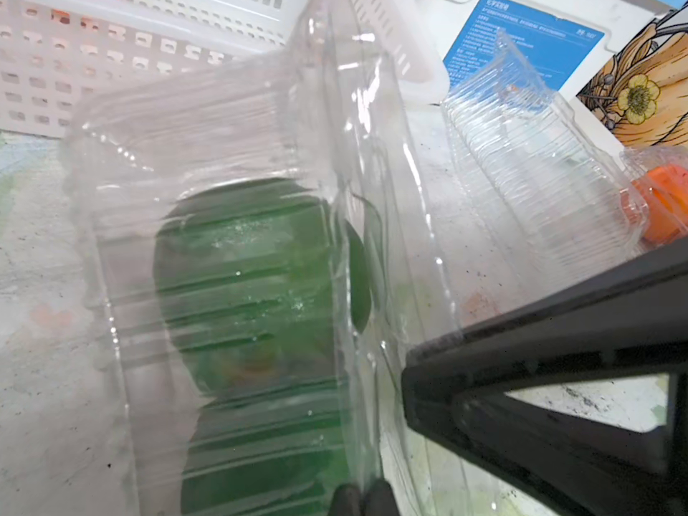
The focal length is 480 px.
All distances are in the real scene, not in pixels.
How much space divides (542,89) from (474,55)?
8.7 cm

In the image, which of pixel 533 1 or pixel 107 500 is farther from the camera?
pixel 533 1

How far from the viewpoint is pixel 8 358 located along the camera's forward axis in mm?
203

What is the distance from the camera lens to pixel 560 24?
0.440 metres

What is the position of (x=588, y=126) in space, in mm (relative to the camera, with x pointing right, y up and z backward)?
(334, 169, -636)

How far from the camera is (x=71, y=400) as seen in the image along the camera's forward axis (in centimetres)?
20.3

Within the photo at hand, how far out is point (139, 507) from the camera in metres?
0.185

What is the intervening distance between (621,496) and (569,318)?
1.44 inches

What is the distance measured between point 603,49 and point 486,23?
0.574 feet

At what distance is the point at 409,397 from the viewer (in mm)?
116

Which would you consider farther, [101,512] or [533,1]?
[533,1]

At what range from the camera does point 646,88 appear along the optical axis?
668mm

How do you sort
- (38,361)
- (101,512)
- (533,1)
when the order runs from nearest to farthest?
(101,512)
(38,361)
(533,1)

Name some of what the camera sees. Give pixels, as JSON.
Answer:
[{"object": "green fruit", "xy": [261, 271]}]

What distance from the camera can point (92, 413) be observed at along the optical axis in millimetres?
203

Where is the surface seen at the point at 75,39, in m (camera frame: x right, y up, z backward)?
(-0.117, 0.090, -0.215)

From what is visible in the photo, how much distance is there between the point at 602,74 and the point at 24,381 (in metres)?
0.799

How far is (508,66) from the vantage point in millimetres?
445
